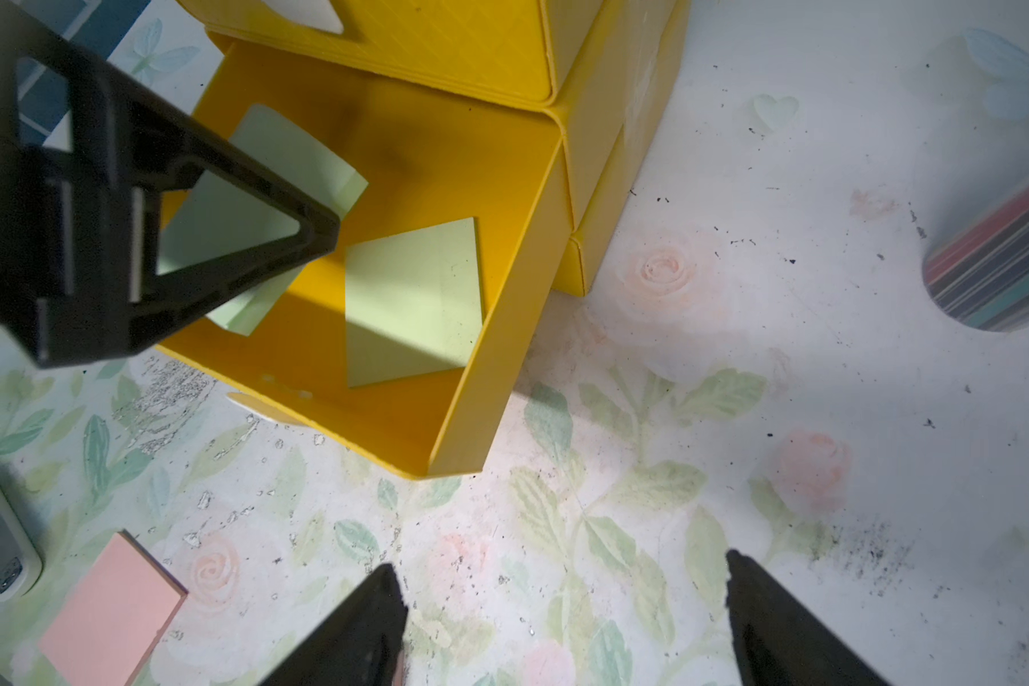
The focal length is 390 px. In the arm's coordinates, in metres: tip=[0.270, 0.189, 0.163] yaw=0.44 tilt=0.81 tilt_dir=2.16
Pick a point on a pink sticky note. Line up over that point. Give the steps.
Pink sticky note: at (104, 632)
Spot straight below the gripper: (592, 530)
Gap right in the picture ≈ -0.332 m
Gap up in the picture ≈ -0.066 m
Picture right, in the arm's axes = (cos(yaw), sin(yaw)) = (cos(0.44), sin(0.44)) = (0.905, 0.426)
Picture up, in the arm's axes = (-sin(yaw), cos(yaw)) = (-0.426, 0.905)
Move = gap right × picture right + gap up × picture up = -0.332 × (0.905, 0.426) + (-0.066) × (-0.426, 0.905) = (-0.272, -0.201) m
Target = tip + move = (0.270, 0.189) + (-0.272, -0.201) = (-0.002, -0.012) m
Distance to move = √((-0.272)² + (-0.201)²) = 0.338 m
Lined up to begin with (within 0.02 m)? 0.338 ≥ 0.02, so no
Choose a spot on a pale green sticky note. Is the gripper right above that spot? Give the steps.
Pale green sticky note: at (413, 275)
Spot straight below the gripper: (592, 530)
Gap right in the picture ≈ -0.089 m
Gap up in the picture ≈ 0.121 m
Picture right, in the arm's axes = (cos(yaw), sin(yaw)) = (cos(0.44), sin(0.44)) = (0.905, 0.426)
Picture up, in the arm's axes = (-sin(yaw), cos(yaw)) = (-0.426, 0.905)
Move = gap right × picture right + gap up × picture up = -0.089 × (0.905, 0.426) + 0.121 × (-0.426, 0.905) = (-0.132, 0.072) m
Target = tip + move = (0.270, 0.189) + (-0.132, 0.072) = (0.138, 0.261) m
Distance to move = √((-0.132)² + 0.072²) = 0.150 m
Lined up (within 0.02 m)? 0.150 ≥ 0.02, so no
